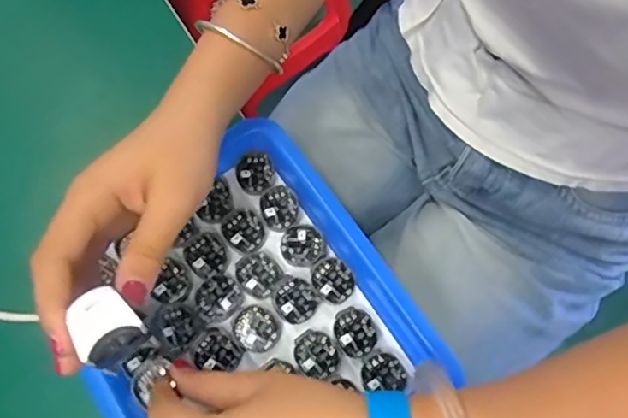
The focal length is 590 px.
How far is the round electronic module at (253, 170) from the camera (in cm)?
38.9
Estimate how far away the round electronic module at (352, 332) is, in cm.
35.5
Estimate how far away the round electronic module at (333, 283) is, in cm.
36.7
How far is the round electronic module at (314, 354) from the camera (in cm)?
35.0
